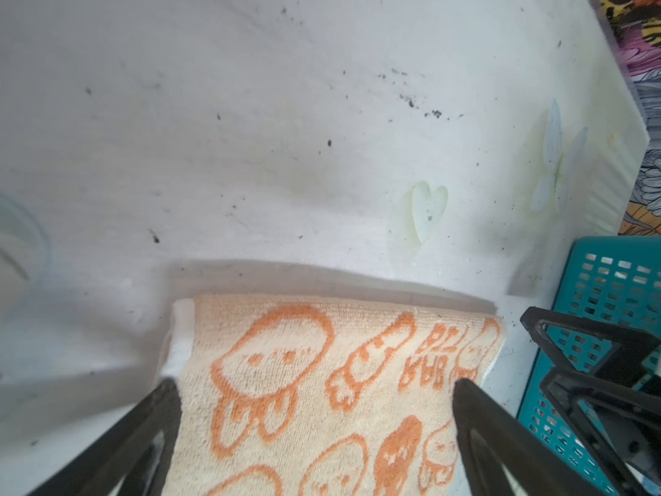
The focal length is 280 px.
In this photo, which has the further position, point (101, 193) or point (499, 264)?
point (499, 264)

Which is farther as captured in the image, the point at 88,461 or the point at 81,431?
the point at 81,431

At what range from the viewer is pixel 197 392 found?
0.330ft

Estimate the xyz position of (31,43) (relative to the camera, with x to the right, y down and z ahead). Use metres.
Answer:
(-0.069, -0.044, 0.060)

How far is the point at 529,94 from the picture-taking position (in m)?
0.199

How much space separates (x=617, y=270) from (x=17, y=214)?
0.439m

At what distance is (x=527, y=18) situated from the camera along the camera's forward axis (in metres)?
0.175

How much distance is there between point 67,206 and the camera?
0.071 m

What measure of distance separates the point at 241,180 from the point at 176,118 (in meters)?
0.025

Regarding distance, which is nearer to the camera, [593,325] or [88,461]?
[88,461]

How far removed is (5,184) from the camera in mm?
63

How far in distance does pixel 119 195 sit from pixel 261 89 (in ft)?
0.178

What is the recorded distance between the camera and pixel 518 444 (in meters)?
0.070

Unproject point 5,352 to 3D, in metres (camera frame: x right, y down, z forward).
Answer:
(-0.086, 0.026, 0.071)

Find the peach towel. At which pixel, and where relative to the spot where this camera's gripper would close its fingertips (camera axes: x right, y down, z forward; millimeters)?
(318,429), offset (-1, 36, 46)

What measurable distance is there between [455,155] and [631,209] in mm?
581

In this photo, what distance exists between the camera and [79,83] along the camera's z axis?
6.6 cm

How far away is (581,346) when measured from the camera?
0.317 metres
